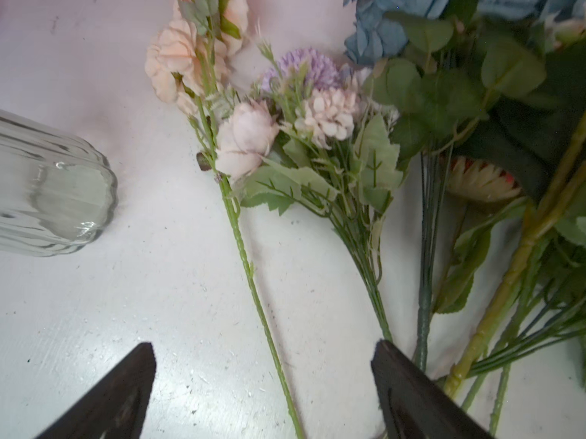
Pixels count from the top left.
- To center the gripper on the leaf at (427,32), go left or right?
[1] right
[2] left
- 1
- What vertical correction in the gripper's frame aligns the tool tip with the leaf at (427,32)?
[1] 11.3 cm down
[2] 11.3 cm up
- 2
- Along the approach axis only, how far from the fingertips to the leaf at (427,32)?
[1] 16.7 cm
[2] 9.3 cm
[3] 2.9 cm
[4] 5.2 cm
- 1
